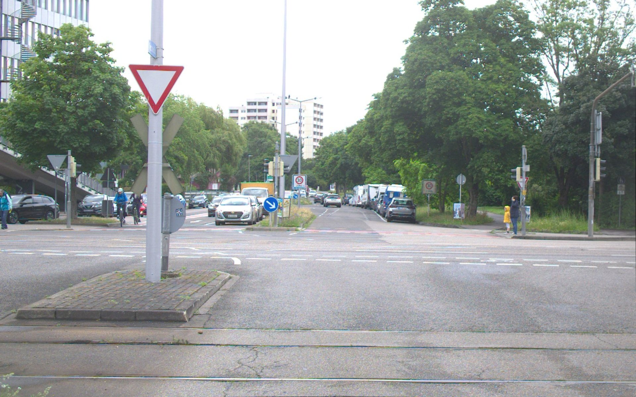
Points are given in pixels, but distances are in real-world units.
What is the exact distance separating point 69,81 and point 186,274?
114 ft

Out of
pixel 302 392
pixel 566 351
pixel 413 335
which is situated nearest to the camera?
pixel 302 392

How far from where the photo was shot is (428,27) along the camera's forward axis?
220 feet

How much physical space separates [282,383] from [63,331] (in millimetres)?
3988

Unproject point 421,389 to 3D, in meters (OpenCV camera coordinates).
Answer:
(0.87, 1.59, 9.31)

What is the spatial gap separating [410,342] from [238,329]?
209 centimetres

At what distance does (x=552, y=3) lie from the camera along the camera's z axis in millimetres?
69173

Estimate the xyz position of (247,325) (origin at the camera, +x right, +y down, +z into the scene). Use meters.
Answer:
(-0.80, 1.53, 13.33)

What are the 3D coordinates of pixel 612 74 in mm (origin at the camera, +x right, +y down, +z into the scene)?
(16022, -6462, 61263)

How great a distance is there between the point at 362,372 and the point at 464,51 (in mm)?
56902

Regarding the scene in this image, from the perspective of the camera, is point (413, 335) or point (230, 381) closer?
point (230, 381)

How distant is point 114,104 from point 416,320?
134ft

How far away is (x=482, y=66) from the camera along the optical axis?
74.5 meters

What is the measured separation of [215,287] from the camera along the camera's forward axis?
16395 mm

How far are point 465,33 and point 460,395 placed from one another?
59.1 m

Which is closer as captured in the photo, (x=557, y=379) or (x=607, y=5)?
(x=557, y=379)

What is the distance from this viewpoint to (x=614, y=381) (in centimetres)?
971

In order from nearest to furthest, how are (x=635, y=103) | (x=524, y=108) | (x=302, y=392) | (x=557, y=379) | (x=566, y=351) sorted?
(x=302, y=392)
(x=557, y=379)
(x=566, y=351)
(x=635, y=103)
(x=524, y=108)

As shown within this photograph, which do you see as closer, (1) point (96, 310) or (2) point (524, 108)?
(1) point (96, 310)

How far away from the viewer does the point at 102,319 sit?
13281 millimetres

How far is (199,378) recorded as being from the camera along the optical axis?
954cm

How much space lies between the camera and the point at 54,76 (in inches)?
1991

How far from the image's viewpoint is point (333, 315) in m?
14.2
